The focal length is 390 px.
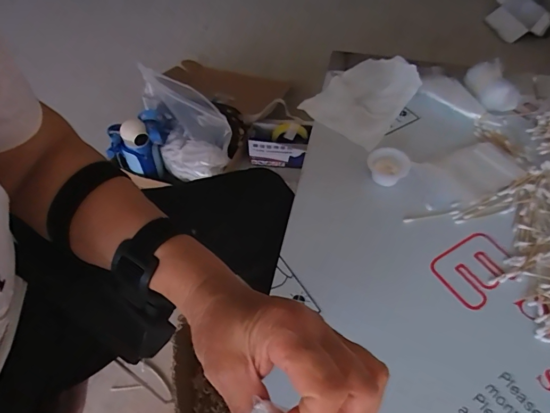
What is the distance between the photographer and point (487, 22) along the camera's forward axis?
64.57 inches

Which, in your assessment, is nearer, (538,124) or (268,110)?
(538,124)

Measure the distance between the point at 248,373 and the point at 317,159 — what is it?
1.318 feet

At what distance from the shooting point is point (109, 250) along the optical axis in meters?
0.291

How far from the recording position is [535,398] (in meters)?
0.375

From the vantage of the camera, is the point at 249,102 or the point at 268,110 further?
the point at 249,102

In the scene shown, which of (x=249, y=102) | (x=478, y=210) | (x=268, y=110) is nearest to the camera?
(x=478, y=210)

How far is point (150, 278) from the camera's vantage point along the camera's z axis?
279 mm

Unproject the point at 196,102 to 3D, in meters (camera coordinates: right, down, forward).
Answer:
(-0.172, -0.227, 0.862)

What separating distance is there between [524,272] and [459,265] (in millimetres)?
68

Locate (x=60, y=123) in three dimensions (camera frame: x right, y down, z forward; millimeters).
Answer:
(-177, -69, 326)

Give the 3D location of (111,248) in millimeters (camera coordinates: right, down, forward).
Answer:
(-119, 31, 289)

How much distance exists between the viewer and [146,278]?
0.282 meters

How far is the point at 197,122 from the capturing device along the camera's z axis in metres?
0.915

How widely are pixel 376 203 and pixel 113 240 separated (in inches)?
13.55

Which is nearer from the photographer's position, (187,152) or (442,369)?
(442,369)

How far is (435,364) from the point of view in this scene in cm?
39.7

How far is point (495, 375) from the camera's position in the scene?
0.386 meters

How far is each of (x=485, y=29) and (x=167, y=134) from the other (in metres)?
1.460

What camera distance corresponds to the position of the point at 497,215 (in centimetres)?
49.5

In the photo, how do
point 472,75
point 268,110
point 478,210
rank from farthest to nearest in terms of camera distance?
point 268,110 > point 472,75 > point 478,210

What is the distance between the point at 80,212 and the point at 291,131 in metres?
0.844

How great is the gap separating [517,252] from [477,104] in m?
0.250
